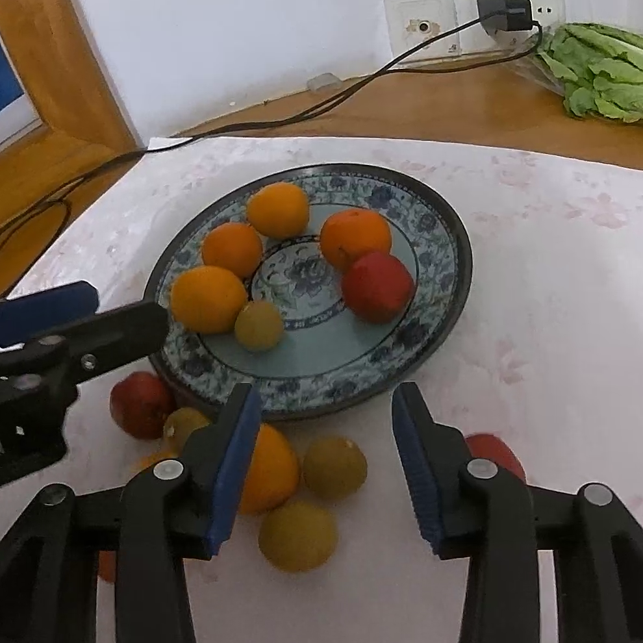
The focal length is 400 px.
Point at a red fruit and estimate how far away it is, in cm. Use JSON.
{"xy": [376, 286], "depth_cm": 16.6}
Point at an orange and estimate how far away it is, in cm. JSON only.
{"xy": [206, 298], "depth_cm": 18.1}
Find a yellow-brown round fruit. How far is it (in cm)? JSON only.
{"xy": [300, 532], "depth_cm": 11.5}
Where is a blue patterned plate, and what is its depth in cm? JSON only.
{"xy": [332, 360], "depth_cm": 17.5}
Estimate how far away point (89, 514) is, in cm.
6.3
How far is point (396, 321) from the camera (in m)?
0.180
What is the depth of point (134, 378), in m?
0.161
